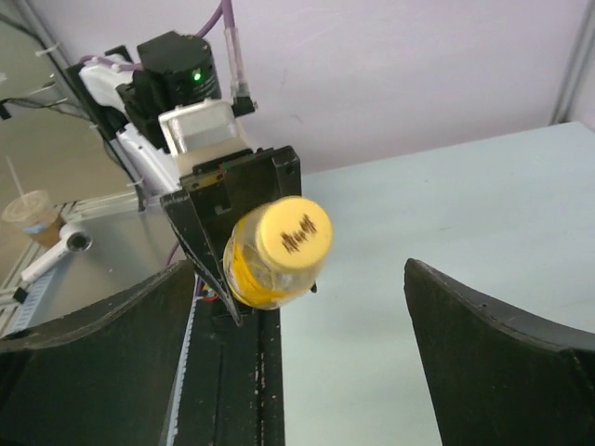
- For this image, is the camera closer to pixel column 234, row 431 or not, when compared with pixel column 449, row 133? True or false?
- true
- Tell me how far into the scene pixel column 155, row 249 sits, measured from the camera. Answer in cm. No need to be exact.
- ~78 cm
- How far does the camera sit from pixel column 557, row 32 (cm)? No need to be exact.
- ~73 cm
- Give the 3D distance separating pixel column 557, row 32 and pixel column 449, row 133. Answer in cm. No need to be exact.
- ~28 cm
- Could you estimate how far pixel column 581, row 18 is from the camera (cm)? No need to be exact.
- ~72 cm
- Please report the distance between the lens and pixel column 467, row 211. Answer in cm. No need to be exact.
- ~69 cm
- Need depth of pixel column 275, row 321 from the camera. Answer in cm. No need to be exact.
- ~60 cm
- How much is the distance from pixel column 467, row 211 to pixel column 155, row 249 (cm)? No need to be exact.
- ~64 cm
